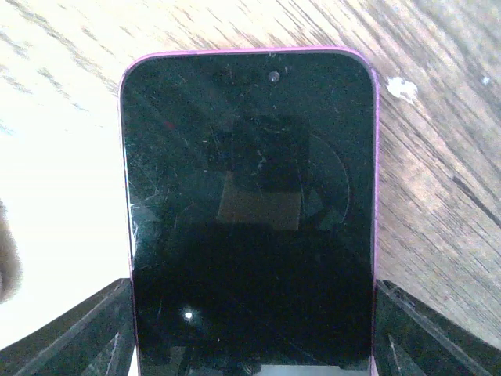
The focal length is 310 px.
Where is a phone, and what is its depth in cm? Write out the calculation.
Pixel: (251, 144)
Edge pixels: (129, 212), (375, 210)
Span in pixels = sqrt((375 - 129)**2 + (212 - 210)**2) = 246 px
True span ~ 6.9 cm
Depth = focal length * true span / span in pixels = 310 * 6.9 / 246 = 8.7 cm
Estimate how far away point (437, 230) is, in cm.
11.0
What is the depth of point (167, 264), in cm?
8.7
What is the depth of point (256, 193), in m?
0.084
